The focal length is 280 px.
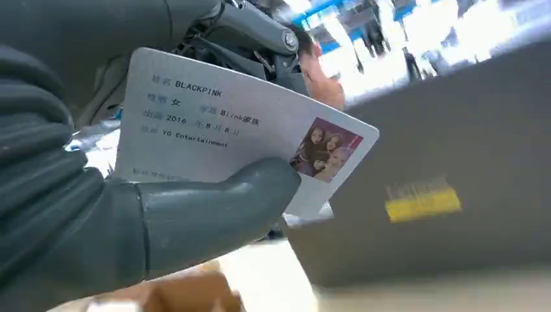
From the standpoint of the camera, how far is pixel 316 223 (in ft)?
1.283
